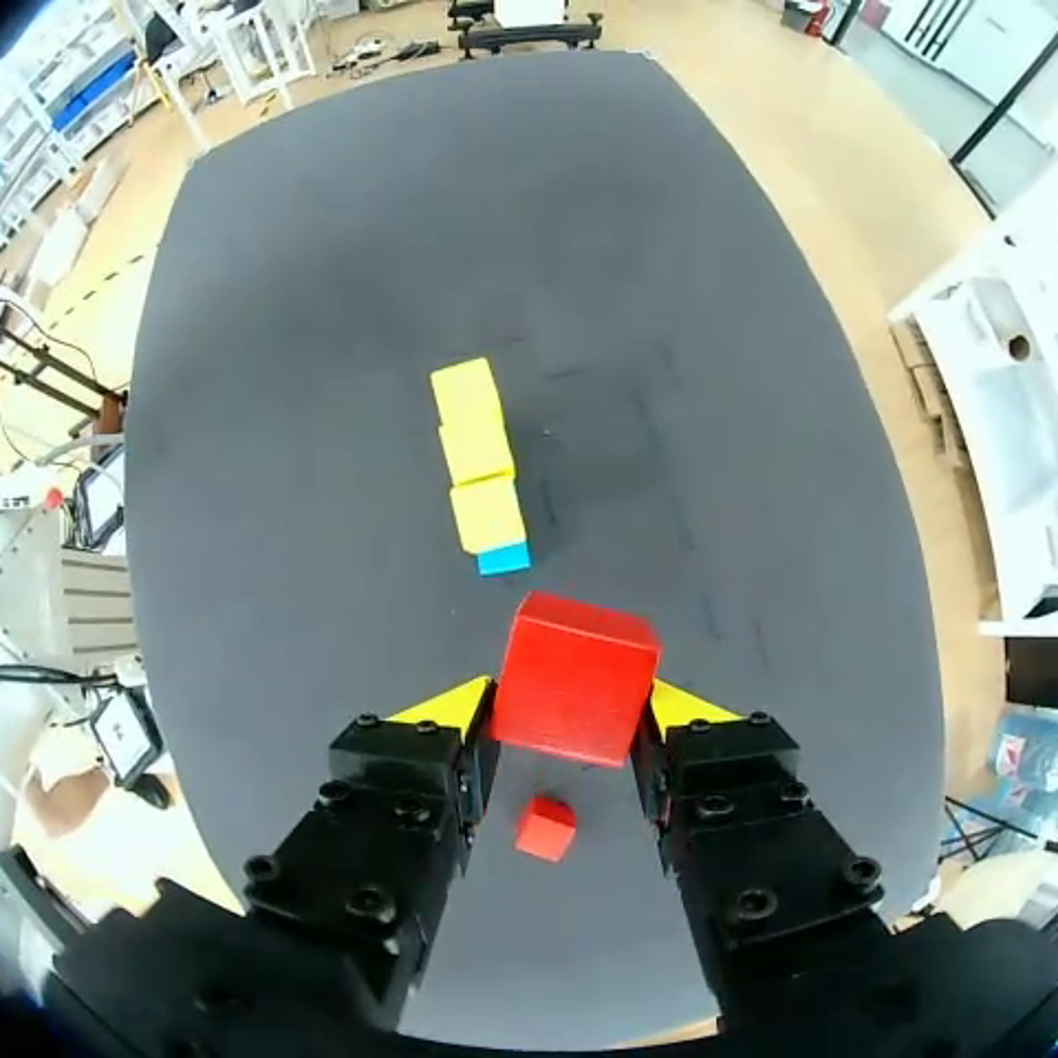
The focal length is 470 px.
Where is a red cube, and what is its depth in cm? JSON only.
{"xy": [578, 666], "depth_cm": 9.2}
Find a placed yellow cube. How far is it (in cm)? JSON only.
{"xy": [474, 441], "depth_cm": 21.9}
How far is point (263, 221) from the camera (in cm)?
32.3
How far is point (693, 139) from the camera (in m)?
0.384
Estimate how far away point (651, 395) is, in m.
0.328
